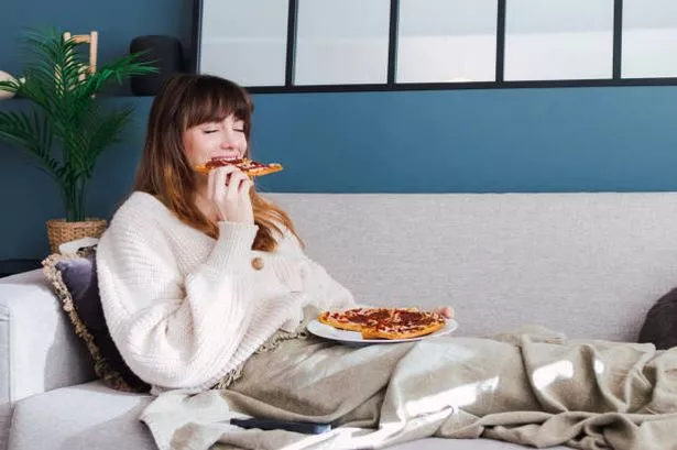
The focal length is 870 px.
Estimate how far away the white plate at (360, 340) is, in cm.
174.9
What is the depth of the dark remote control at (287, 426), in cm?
154.2
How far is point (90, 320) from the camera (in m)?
1.768
